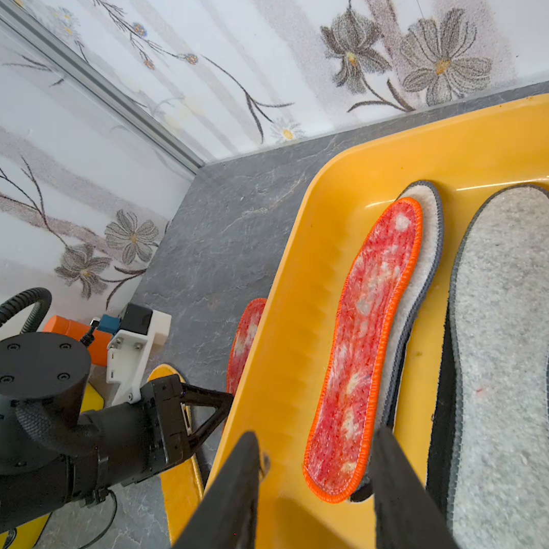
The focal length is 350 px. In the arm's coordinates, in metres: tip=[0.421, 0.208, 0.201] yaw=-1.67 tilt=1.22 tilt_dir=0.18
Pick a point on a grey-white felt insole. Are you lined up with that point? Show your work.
Grey-white felt insole: at (515, 281)
Where the gripper would land, going straight down: (482, 505)
Gap right in the image ≈ 0.057 m
Gap up in the image ≈ 0.122 m
Image right, in the arm's axes = (cos(yaw), sin(yaw)) = (cos(-1.67), sin(-1.67)) = (-0.099, -0.995)
Image up, in the arm's axes = (-sin(yaw), cos(yaw)) = (0.995, -0.099)
Move = gap right * image right + gap up * image up = 0.057 * (-0.099, -0.995) + 0.122 * (0.995, -0.099) = (0.116, -0.069) m
Goal = tip + move = (0.421, 0.208) + (0.116, -0.069) = (0.537, 0.139) m
Length of the move = sqrt(0.116^2 + (-0.069)^2) = 0.135 m
Lined up (within 0.02 m)? 0.135 >= 0.02, so no
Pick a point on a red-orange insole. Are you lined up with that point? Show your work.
Red-orange insole: at (338, 447)
Where the gripper would land, going straight down: (482, 505)
Gap right in the image ≈ -0.088 m
Gap up in the image ≈ 0.036 m
Image right, in the arm's axes = (cos(yaw), sin(yaw)) = (cos(-1.67), sin(-1.67)) = (-0.099, -0.995)
Image up, in the arm's axes = (-sin(yaw), cos(yaw)) = (0.995, -0.099)
Move = gap right * image right + gap up * image up = -0.088 * (-0.099, -0.995) + 0.036 * (0.995, -0.099) = (0.045, 0.084) m
Goal = tip + move = (0.421, 0.208) + (0.045, 0.084) = (0.466, 0.292) m
Length of the move = sqrt(0.045^2 + 0.084^2) = 0.095 m
Lined up (within 0.02 m)? 0.095 >= 0.02, so no
